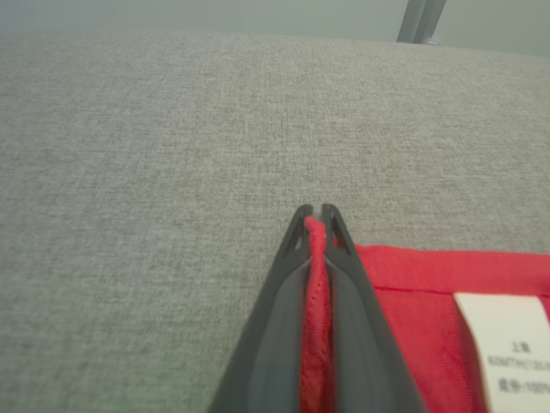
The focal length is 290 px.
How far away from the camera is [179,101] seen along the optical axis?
0.480ft

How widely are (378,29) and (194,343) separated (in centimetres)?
54.7

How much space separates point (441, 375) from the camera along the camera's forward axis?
68mm

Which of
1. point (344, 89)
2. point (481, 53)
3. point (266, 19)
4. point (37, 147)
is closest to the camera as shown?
point (37, 147)

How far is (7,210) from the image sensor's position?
11.0cm

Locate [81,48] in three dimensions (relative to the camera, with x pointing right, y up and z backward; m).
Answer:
(-0.121, 0.099, -0.186)

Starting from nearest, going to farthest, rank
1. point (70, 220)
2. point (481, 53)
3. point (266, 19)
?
point (70, 220) → point (481, 53) → point (266, 19)

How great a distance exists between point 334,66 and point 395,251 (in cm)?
12.8

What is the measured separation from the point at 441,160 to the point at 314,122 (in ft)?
0.196

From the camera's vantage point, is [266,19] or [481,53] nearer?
[481,53]

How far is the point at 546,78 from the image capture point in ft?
0.538

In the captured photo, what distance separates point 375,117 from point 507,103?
0.084 m

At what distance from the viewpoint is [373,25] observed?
45.5 centimetres

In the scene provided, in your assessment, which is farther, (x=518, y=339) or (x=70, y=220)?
(x=70, y=220)

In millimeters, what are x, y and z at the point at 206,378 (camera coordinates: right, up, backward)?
(-17, -44, -77)

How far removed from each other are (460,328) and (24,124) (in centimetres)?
19.2

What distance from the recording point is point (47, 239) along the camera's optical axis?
102 millimetres

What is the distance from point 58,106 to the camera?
147mm

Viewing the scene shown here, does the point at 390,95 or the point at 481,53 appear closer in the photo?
the point at 390,95

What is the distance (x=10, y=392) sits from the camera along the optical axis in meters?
0.077

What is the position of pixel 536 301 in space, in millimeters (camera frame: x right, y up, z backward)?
(78, -29, -76)

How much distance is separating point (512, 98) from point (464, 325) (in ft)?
0.496

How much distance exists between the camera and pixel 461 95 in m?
0.149
